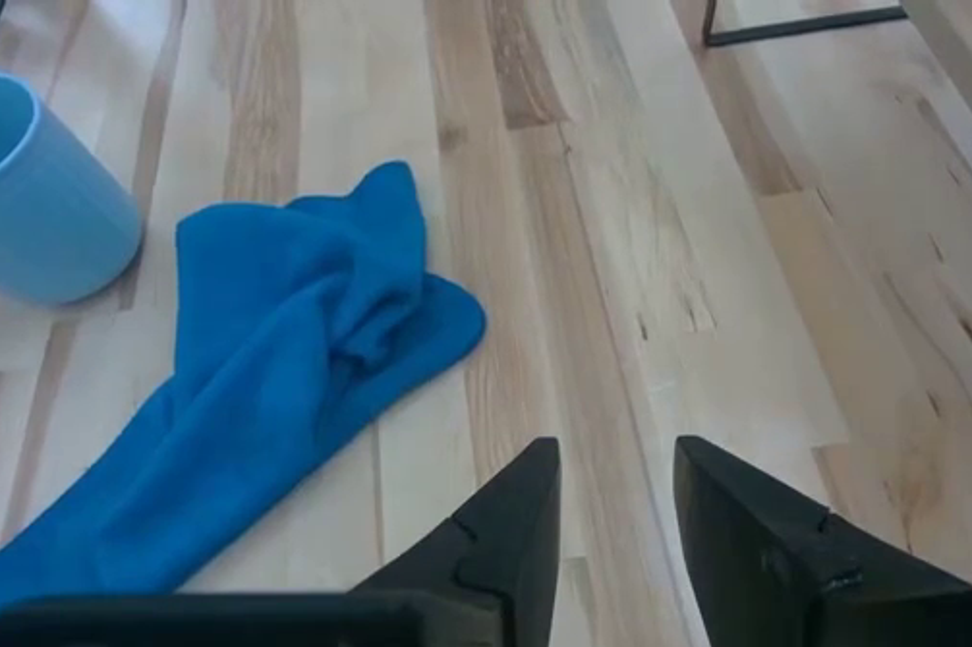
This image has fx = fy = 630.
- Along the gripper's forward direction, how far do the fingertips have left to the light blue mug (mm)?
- around 203 millimetres
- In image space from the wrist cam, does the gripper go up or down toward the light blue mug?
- up
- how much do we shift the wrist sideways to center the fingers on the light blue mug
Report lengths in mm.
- left by 257 millimetres
